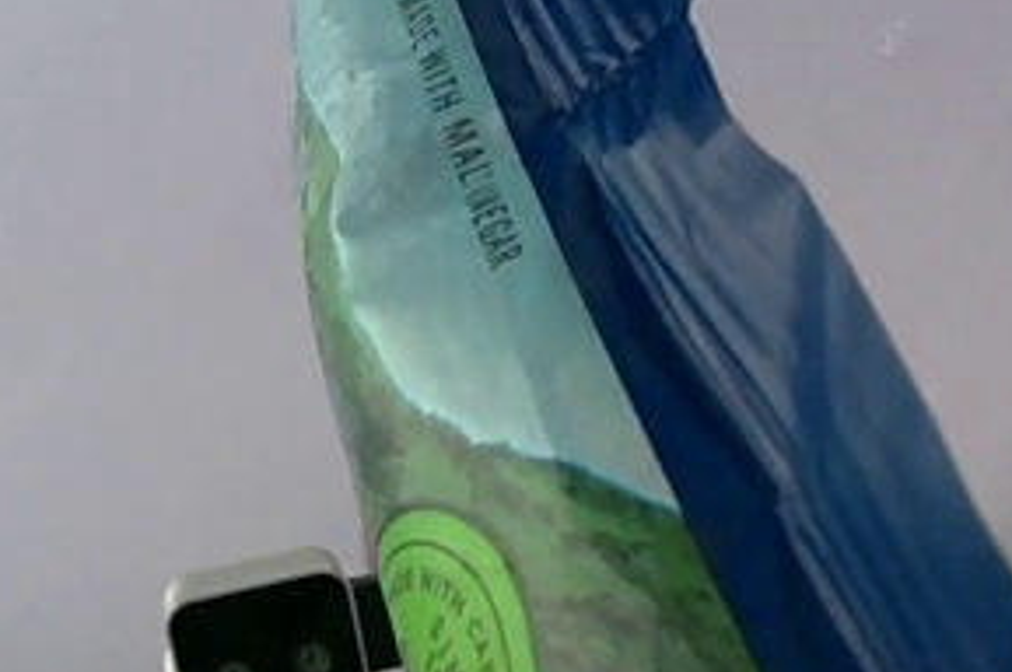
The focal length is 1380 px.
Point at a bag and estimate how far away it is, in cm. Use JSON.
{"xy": [733, 663], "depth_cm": 7.3}
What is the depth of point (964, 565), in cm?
7.8
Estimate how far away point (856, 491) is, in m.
0.077
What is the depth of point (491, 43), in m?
0.085
